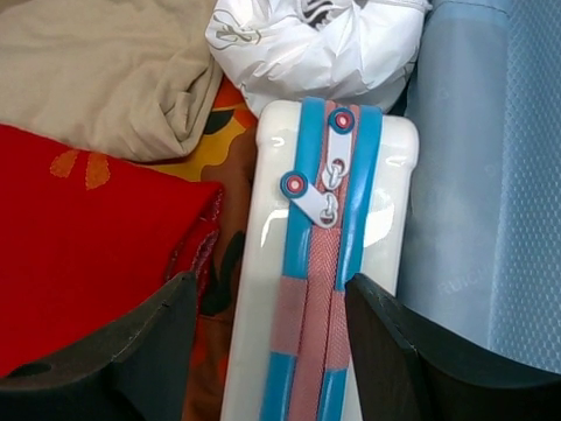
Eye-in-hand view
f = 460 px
1. So how far away from us is the white bundled bag at x=317, y=12 in this picture? Roughly is fine.
About 27 cm
2. Let me know the depth of the point at x=177, y=241. Roughly is fine.
About 26 cm
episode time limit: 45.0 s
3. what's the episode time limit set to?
The episode time limit is 45.0 s.
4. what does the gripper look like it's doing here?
It seems to be reaching for the white zippered case.
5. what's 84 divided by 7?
84 divided by 7 is 12.
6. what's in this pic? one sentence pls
A white case with a blue and pink zipper strip sits between two dark gripper fingers, with folded fabric on the left, a white plastic bag above it and a grey-blue padded surface on the right.
7. What's the extra depth of the point at x=402, y=96 beyond the point at x=349, y=372? Roughly is fine.
About 9 cm
8. Going by depth from the camera, is the point at x=281, y=32 the nearer one relative to the point at x=293, y=177?
No
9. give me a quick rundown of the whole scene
Two dark gripper fingers come in from the bottom on either side of a glossy white case with two zipper pulls. Red and beige folded fabrics lie to the left over a multicolored patterned cloth, and a crumpled white plastic bag sits at the top. A smooth grey-blue edge and a textured surface run down the right side.
